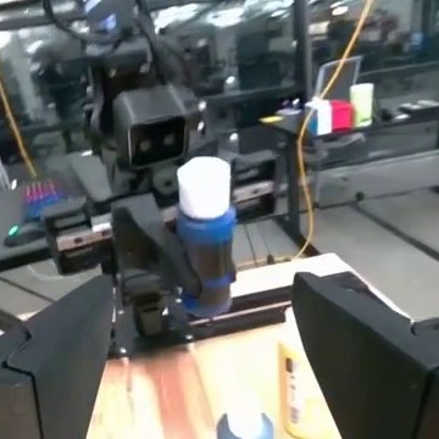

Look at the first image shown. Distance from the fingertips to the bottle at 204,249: 12.1 centimetres.
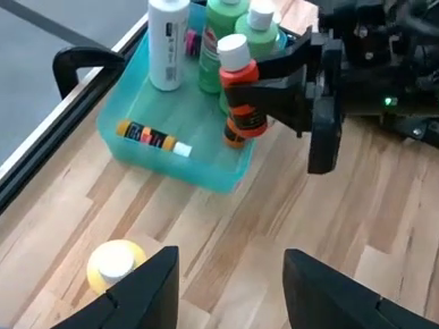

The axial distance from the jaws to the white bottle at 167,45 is 40.6 centimetres.
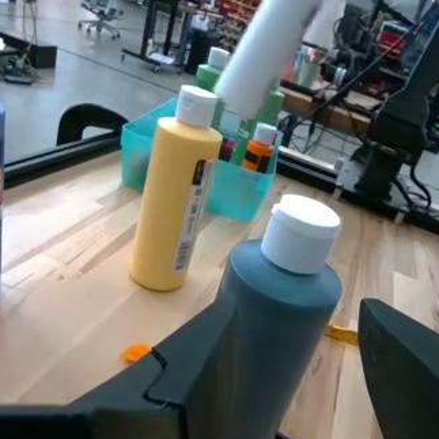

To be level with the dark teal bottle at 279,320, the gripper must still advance 5.1 centimetres.
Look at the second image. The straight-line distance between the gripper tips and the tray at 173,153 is 32.7 centimetres.
